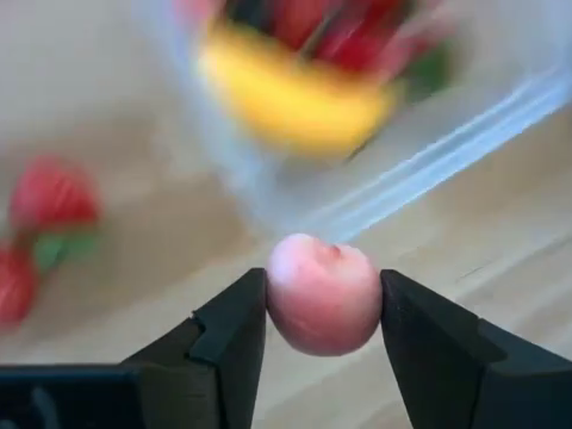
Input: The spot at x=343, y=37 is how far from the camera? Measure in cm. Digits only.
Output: 17.6
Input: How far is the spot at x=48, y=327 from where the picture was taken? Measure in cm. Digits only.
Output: 16.9
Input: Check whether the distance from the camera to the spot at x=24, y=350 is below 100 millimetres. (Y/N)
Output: N
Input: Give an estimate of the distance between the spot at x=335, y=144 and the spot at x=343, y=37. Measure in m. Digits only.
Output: 0.049
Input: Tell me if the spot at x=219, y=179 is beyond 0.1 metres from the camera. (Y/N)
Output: Y
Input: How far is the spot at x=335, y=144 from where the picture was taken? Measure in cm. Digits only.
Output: 19.3
